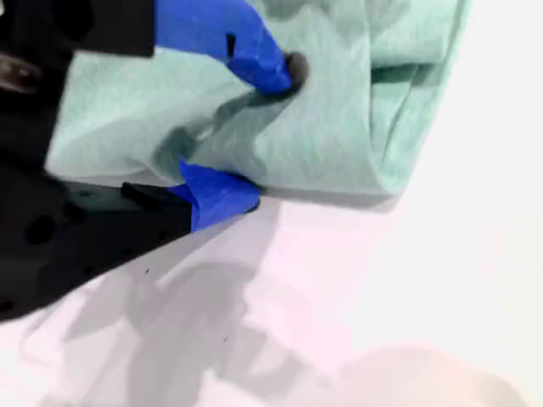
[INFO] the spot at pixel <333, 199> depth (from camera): 14.1 cm
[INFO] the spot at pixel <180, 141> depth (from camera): 14.7 cm
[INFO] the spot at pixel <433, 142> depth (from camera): 12.9 cm
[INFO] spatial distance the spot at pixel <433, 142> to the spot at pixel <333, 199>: 4.4 cm
